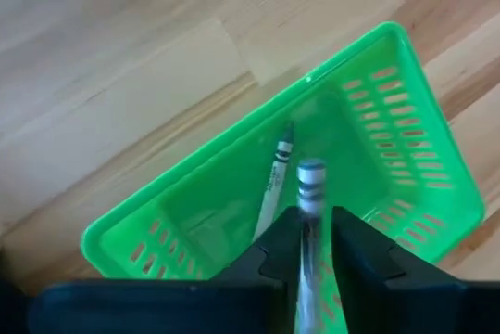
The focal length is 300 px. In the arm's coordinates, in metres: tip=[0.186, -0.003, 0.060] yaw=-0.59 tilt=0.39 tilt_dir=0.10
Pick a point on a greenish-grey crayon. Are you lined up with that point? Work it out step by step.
Greenish-grey crayon: at (310, 190)
Spot straight below the gripper: (274, 191)
Gap right in the image ≈ -0.005 m (measured in the arm's xy plane; from this camera angle, the point appears right of the landing spot)
Gap up in the image ≈ 0.013 m
Image right, in the arm's axes = (cos(yaw), sin(yaw)) = (cos(-0.59), sin(-0.59)) = (0.831, -0.556)
Image up, in the arm's axes = (-sin(yaw), cos(yaw)) = (0.556, 0.831)
Move = gap right × image right + gap up × image up = -0.005 × (0.831, -0.556) + 0.013 × (0.556, 0.831) = (0.003, 0.014) m
Goal = tip + move = (0.186, -0.003) + (0.003, 0.014) = (0.189, 0.011) m
Length of the move = √(0.003² + 0.014²) = 0.014 m
Lined up (within 0.02 m)? 0.014 < 0.02, so yes
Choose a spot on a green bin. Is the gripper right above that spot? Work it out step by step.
Green bin: at (414, 157)
Spot straight below the gripper: (274, 191)
Gap right in the image ≈ 0.073 m
Gap up in the image ≈ 0.020 m
Image right, in the arm's axes = (cos(yaw), sin(yaw)) = (cos(-0.59), sin(-0.59)) = (0.831, -0.556)
Image up, in the arm's axes = (-sin(yaw), cos(yaw)) = (0.556, 0.831)
Move = gap right × image right + gap up × image up = 0.073 × (0.831, -0.556) + 0.020 × (0.556, 0.831) = (0.072, -0.024) m
Goal = tip + move = (0.186, -0.003) + (0.072, -0.024) = (0.258, -0.027) m
Length of the move = √(0.072² + (-0.024)²) = 0.076 m
Lined up (within 0.02 m)? 0.076 ≥ 0.02, so no
